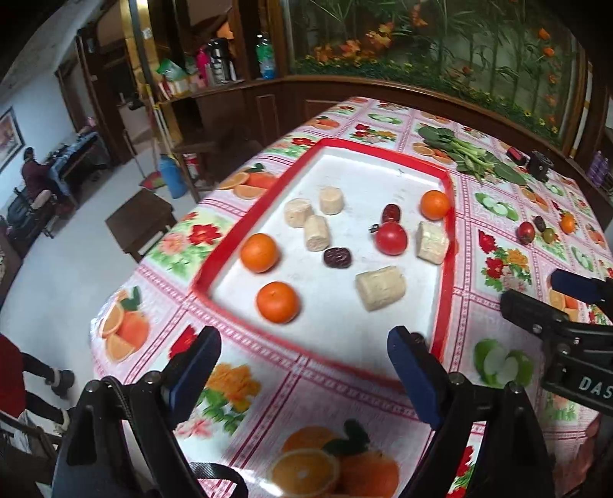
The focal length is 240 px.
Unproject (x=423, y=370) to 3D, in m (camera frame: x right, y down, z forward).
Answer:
(0.044, 0.039, 0.072)

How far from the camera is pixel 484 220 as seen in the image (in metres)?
0.248

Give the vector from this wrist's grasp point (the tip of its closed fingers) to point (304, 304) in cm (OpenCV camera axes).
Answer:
(0.1, -0.1, 6.6)

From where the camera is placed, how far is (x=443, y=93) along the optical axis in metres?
0.827

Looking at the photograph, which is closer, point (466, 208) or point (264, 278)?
point (264, 278)

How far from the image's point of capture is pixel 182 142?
4.057ft

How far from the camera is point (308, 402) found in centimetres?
14.9

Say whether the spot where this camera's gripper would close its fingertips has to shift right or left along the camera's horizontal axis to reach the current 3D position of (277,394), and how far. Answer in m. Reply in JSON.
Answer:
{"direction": "left", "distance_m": 0.019}

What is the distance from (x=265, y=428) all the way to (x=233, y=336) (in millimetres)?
81

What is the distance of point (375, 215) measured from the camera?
10.10 inches

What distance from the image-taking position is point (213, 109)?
3.999 feet

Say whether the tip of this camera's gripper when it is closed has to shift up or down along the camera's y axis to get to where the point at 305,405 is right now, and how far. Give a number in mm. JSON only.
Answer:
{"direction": "down", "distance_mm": 67}

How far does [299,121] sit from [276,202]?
4.249 ft

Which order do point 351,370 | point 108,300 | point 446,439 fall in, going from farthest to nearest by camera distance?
point 108,300 > point 351,370 > point 446,439

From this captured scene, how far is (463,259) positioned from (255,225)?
0.760 feet

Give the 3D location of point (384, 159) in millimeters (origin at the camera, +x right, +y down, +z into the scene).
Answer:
(120, -156, 310)

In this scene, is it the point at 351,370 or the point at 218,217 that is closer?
the point at 351,370

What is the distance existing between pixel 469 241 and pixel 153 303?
0.356 m

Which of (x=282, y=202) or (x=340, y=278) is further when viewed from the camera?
(x=282, y=202)

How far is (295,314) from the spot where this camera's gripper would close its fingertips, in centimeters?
4.9

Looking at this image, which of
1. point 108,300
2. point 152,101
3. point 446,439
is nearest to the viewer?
point 446,439

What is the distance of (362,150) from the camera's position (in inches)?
12.44

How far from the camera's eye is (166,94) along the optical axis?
1.214m

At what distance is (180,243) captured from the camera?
24.4cm

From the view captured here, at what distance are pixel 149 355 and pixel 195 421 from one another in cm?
7.6

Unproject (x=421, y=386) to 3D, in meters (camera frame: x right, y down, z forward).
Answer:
(0.043, 0.044, 0.069)

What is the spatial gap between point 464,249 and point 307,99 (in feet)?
4.387
